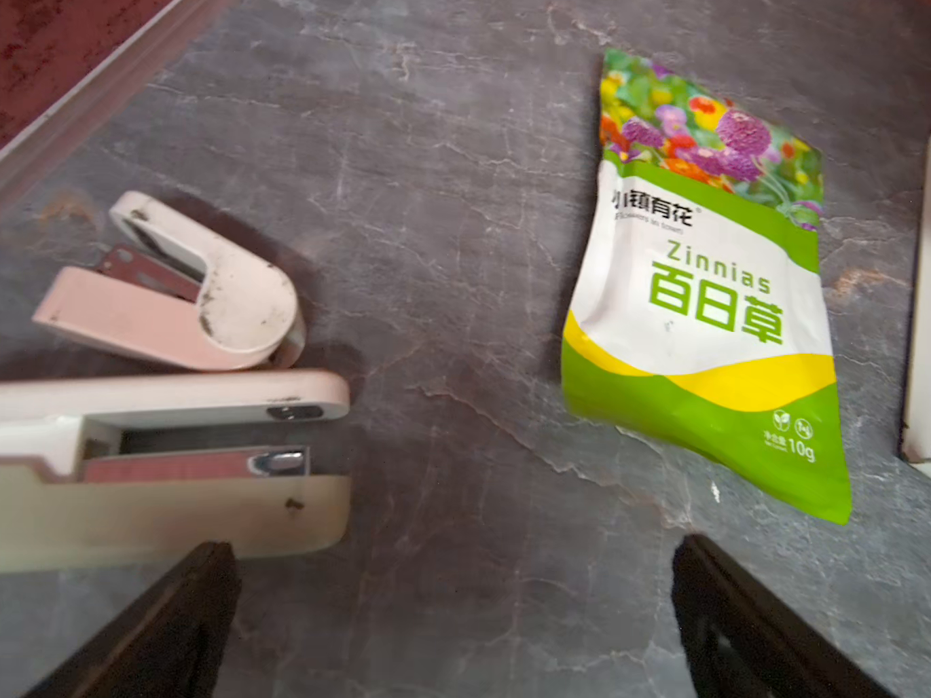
Relative to the jaws, the side-to-side position of the seed bag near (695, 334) is 93 mm right.
The fingertips would draw level with the seed bag after a forward move of 89 mm.
